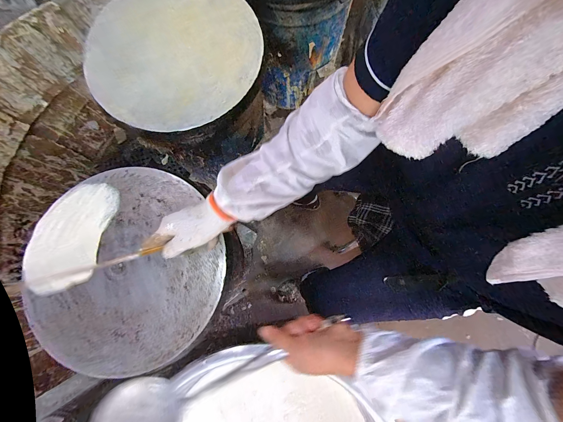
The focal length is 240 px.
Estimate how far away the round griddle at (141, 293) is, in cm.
45.7
